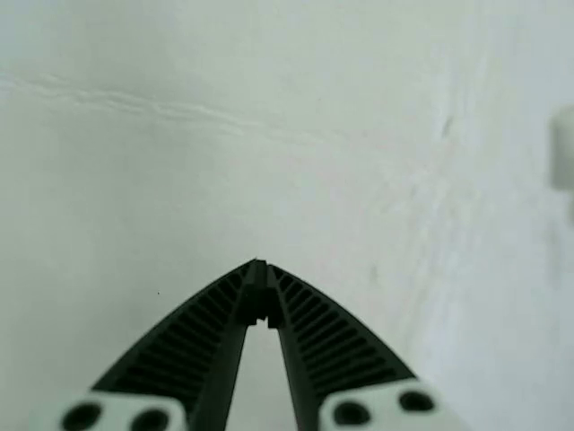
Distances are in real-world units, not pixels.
The spot at (449, 319) and the spot at (483, 379) sit about 3.7 cm from each other.
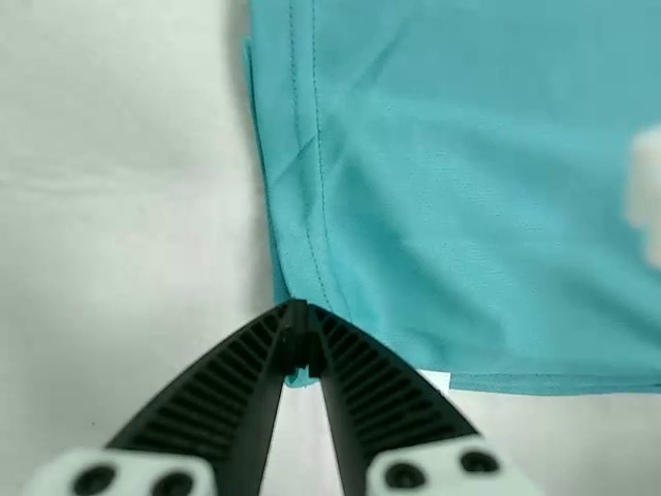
The spot at (436, 125) and the spot at (196, 268) sit about 10.6 cm from each other.
